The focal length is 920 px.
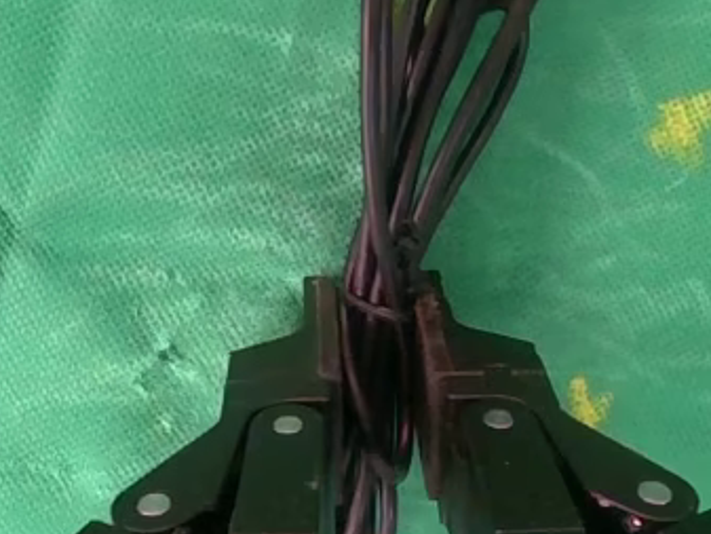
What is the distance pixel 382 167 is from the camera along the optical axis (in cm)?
14.6

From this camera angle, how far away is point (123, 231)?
173mm

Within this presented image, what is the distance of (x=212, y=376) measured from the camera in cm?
18.1

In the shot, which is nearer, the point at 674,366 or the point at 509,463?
the point at 509,463

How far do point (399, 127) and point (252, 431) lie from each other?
5.9 centimetres

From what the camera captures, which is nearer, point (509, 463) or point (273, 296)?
point (509, 463)

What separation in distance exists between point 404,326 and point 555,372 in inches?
2.03

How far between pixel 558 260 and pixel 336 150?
4.8cm

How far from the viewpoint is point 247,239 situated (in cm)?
17.6

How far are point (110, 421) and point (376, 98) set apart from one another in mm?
85

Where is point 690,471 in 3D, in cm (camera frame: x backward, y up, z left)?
(-19.5, -4.3, -7.0)

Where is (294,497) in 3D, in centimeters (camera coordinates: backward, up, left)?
(-9.8, -2.5, 0.7)

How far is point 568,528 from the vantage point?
3.69 inches

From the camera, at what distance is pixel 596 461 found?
0.11 m

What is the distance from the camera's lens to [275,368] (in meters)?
0.13

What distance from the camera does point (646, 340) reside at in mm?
187
